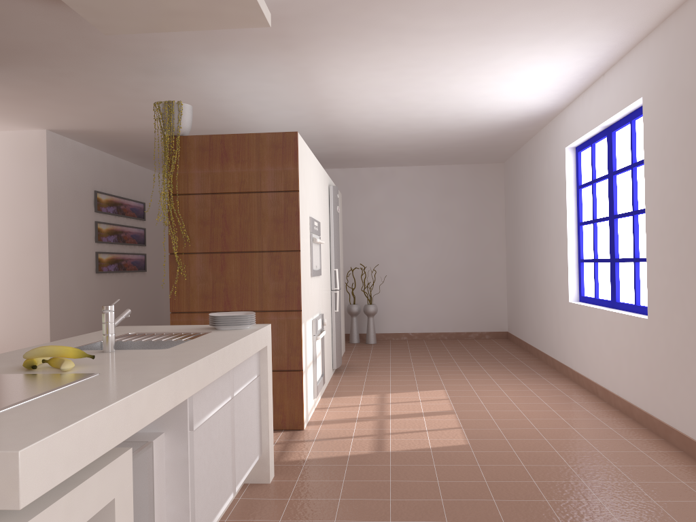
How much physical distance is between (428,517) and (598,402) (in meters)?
2.56

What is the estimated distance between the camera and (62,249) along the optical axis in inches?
244

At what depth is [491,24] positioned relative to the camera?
3557 mm

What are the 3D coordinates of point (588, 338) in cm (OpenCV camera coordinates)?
(202, 65, 504)

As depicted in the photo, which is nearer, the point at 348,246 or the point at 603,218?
the point at 603,218

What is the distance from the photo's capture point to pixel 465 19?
11.4 ft

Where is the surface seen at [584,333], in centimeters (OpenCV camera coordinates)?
(202, 62, 515)

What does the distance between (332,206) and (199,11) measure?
3200 mm

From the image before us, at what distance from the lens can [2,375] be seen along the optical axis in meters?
1.74

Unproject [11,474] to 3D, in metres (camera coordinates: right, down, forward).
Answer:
(-0.57, 0.36, 1.02)

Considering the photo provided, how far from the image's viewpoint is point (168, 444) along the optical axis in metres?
2.02

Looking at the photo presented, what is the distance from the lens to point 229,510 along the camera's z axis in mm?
2723

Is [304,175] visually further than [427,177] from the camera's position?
No

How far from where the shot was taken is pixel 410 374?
5981 mm

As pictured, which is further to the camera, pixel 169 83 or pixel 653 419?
pixel 169 83

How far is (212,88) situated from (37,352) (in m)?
3.29

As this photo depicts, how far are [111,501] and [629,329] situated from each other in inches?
146

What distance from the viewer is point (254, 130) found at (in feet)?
20.2

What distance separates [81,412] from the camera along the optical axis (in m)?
1.29

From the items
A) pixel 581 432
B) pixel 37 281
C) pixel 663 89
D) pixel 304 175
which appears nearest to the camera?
pixel 663 89

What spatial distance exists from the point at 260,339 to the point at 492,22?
7.43ft

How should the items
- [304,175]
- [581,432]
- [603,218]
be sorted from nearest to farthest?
[581,432]
[304,175]
[603,218]

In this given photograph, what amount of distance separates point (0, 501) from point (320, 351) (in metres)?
3.97
